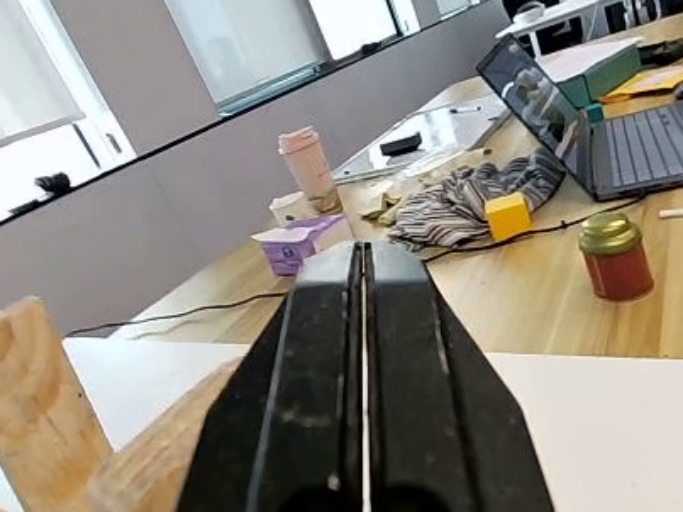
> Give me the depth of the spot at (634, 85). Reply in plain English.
The depth is 107.3 cm.
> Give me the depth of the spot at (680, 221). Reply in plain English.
54.4 cm from the camera.
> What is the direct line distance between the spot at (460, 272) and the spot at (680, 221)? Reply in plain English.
About 24.1 cm apart.
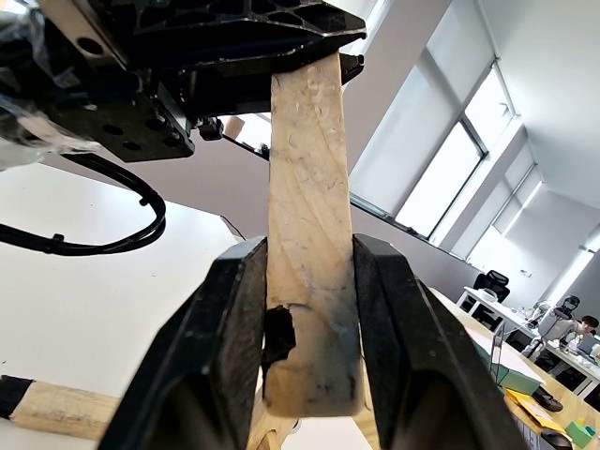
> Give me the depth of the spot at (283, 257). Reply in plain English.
The depth is 8.9 cm.
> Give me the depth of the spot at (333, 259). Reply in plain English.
8.9 cm from the camera.
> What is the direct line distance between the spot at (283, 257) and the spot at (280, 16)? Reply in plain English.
About 9.4 cm apart.
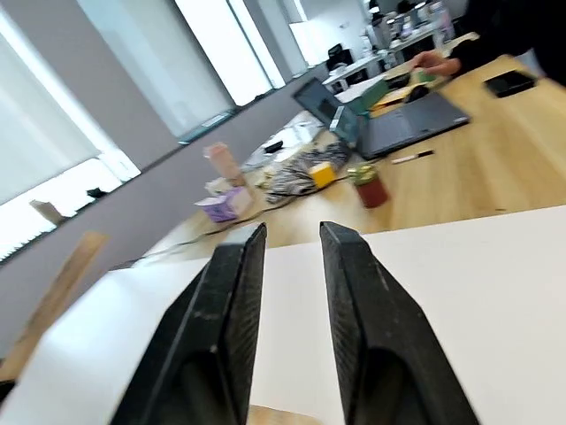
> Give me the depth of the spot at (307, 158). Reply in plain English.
The depth is 88.0 cm.
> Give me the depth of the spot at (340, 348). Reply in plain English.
6.9 cm from the camera.
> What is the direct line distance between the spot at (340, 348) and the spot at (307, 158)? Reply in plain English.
About 84.5 cm apart.
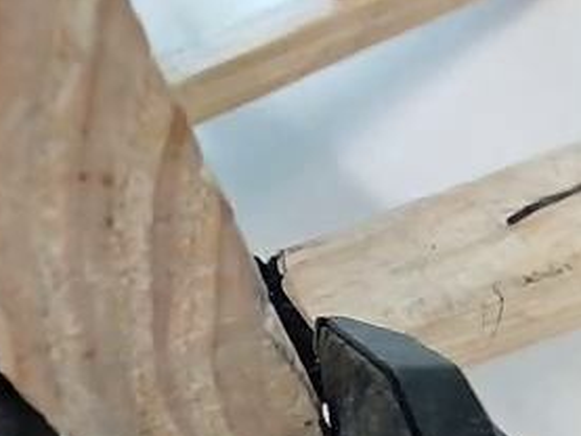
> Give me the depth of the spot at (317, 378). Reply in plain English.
The depth is 9.5 cm.
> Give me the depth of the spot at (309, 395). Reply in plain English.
8.7 cm from the camera.
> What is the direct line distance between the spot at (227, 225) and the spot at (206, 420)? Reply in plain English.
About 2.5 cm apart.
